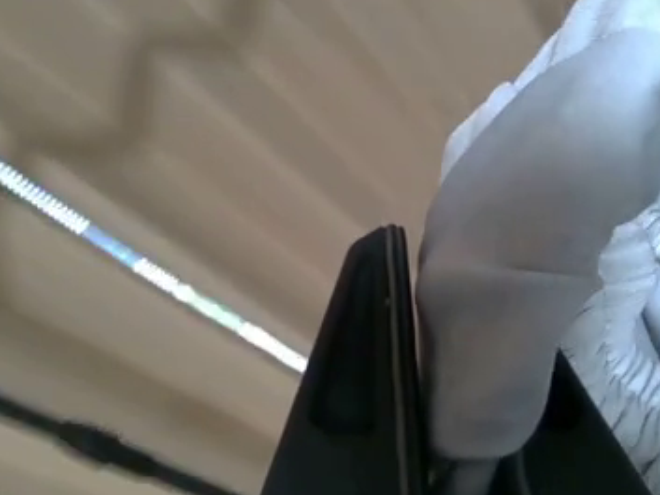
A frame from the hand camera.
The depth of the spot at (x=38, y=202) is 64cm.
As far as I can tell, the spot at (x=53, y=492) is 80cm from the camera.
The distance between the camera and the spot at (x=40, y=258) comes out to 69cm.
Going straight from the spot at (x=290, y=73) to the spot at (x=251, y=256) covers 23cm.
